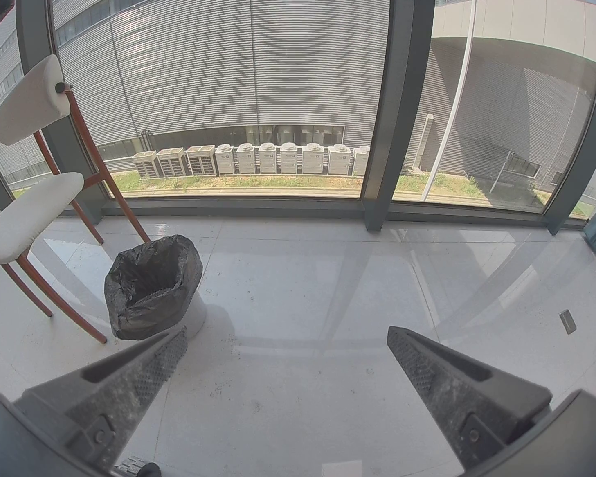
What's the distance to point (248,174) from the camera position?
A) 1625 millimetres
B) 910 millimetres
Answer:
B) 910 millimetres
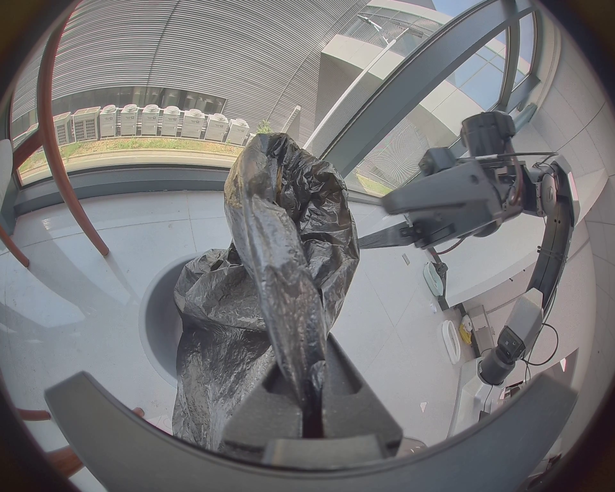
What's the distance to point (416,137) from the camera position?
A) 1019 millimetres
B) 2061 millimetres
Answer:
A) 1019 millimetres
